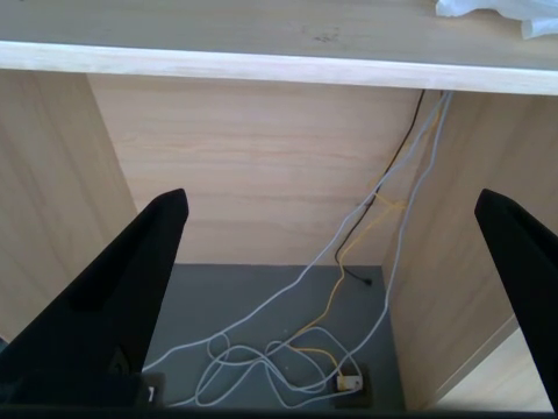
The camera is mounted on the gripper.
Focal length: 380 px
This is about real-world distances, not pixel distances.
Operator: Quick check: how far is pixel (x=298, y=386) from pixel (x=112, y=229)? Reply in plain English.
Robot: Pixel (x=298, y=386) and pixel (x=112, y=229) sit about 63 centimetres from each other.
Operator: Check: pixel (x=112, y=229) nearer than 200 centimetres to camera? Reply YES or NO.
Robot: YES
Operator: Which is closest to the camera between pixel (x=298, y=386) and pixel (x=449, y=35)? Reply in plain English.
Robot: Comparing pixel (x=298, y=386) and pixel (x=449, y=35), the smaller distance from the camera belongs to pixel (x=449, y=35).
Operator: Pixel (x=428, y=380) or pixel (x=194, y=326): which one is farther away from the camera? Reply in plain English.
Robot: As for pixel (x=428, y=380) and pixel (x=194, y=326), the farther away is pixel (x=194, y=326).
Operator: depth from camera for pixel (x=270, y=226)
Reply in plain English.
Robot: The distance from the camera to pixel (x=270, y=226) is 114 centimetres.
Operator: Find the distance between pixel (x=392, y=113) and the camera. Reply in plain English.
Robot: In camera coordinates, pixel (x=392, y=113) has a depth of 86 centimetres.
Operator: Measure how far pixel (x=449, y=35) and pixel (x=194, y=326) are from each other. Reply in plain English.
Robot: A string stretched from pixel (x=449, y=35) to pixel (x=194, y=326) would measure 106 centimetres.
